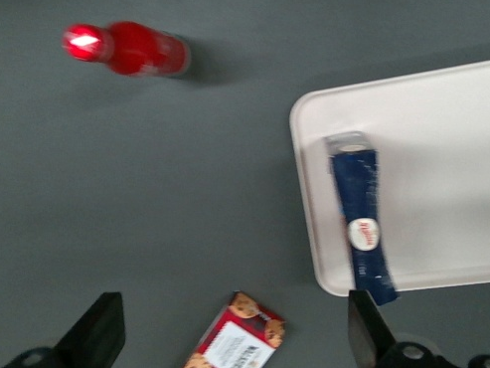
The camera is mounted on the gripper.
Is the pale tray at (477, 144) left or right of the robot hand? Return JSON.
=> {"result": "right"}
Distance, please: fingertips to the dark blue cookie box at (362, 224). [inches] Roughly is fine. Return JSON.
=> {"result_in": 9}
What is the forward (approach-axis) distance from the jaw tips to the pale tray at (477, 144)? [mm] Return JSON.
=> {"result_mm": 295}
